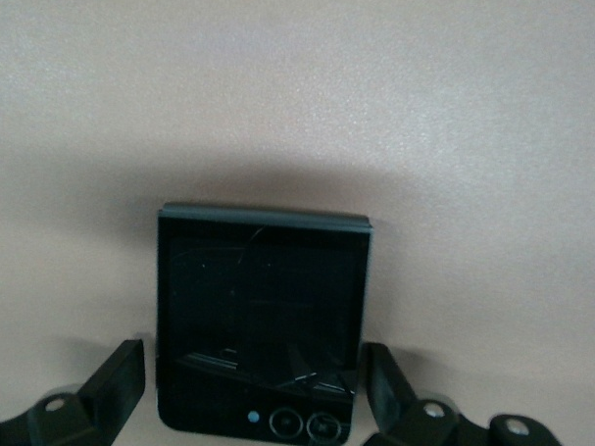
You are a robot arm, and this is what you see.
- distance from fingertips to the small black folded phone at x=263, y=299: 4.6 centimetres
